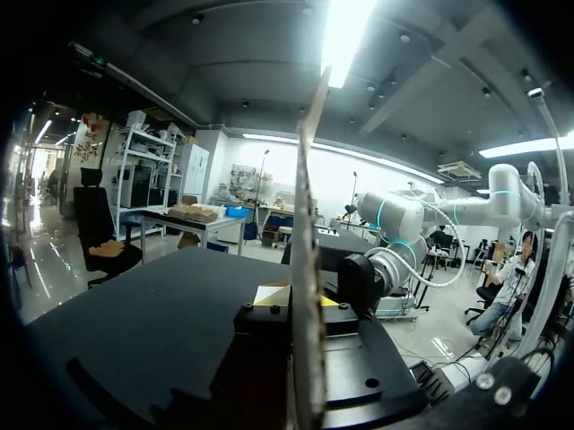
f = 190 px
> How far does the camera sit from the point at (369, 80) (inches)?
92.7 in
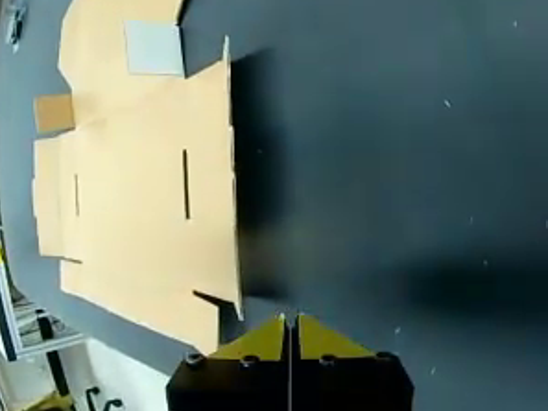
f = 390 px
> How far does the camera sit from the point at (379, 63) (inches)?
6.2 in
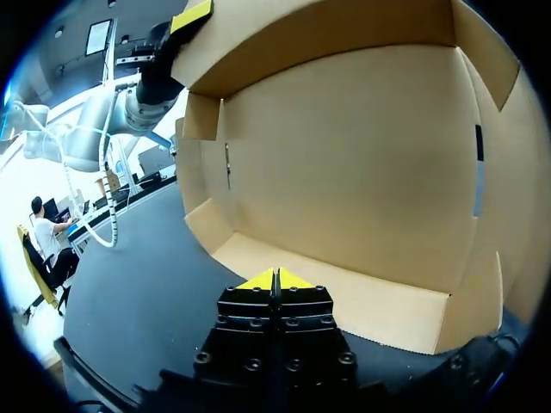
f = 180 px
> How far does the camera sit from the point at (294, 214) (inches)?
5.3 in
